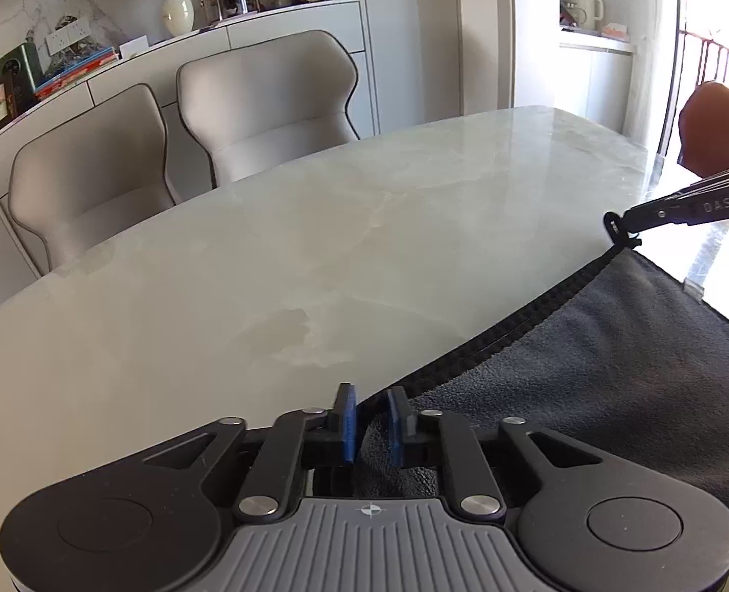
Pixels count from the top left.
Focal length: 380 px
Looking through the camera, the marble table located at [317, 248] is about 29 cm away.
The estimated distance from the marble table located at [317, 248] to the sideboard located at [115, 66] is 99 cm.
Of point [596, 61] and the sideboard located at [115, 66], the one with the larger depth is point [596, 61].
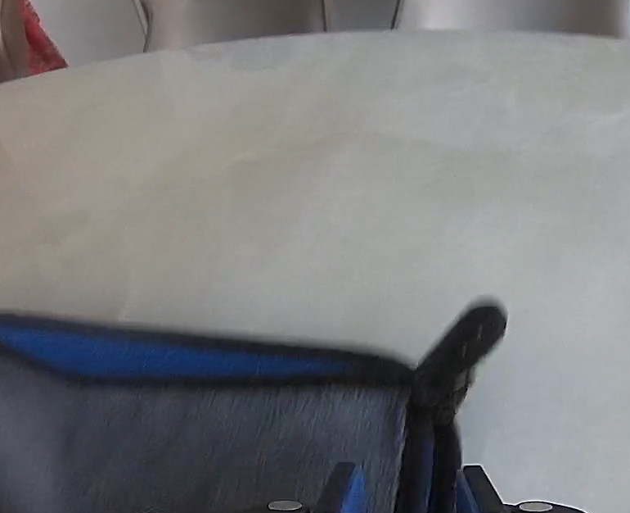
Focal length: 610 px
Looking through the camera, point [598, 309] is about 23 cm away.
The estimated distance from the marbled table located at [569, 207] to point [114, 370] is 22 cm.
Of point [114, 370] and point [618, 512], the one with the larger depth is point [114, 370].
